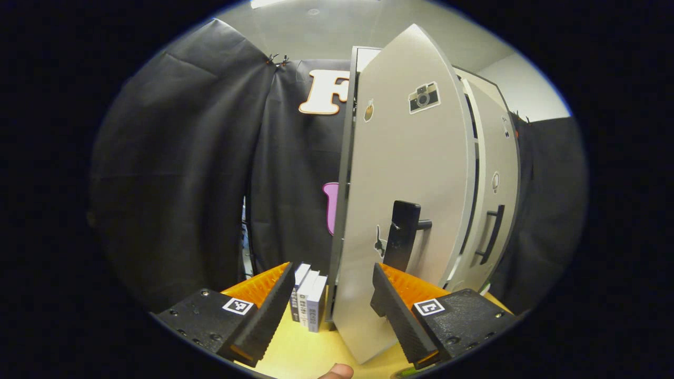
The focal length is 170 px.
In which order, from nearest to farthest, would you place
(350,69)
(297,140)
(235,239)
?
(350,69) < (235,239) < (297,140)

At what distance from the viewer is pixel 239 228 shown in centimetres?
60.1

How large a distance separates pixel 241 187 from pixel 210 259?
0.34m

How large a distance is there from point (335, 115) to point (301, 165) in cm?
28.4

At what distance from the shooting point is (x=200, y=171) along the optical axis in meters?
0.38

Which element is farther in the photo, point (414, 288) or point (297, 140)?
point (297, 140)

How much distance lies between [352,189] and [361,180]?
0.04 metres

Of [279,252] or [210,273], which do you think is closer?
[210,273]

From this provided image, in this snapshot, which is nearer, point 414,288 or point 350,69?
point 414,288

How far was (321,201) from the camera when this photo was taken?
71.3 centimetres

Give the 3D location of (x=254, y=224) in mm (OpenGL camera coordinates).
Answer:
(-355, -159, -661)

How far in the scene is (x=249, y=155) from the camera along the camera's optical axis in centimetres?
60.1

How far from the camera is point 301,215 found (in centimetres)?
71.5

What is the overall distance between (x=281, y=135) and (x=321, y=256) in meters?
0.65

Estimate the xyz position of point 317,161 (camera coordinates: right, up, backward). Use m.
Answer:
(-0.079, 0.148, -0.692)

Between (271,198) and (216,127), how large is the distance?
0.40 metres

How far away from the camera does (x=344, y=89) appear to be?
0.62 metres

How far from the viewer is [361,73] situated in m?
0.31

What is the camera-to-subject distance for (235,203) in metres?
0.56

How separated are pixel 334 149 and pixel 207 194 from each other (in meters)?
0.52

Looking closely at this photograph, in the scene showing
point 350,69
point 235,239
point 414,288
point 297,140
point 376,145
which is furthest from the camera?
point 297,140

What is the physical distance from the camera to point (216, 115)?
15.39 inches

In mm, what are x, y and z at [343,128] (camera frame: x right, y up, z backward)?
(30, 306, -660)
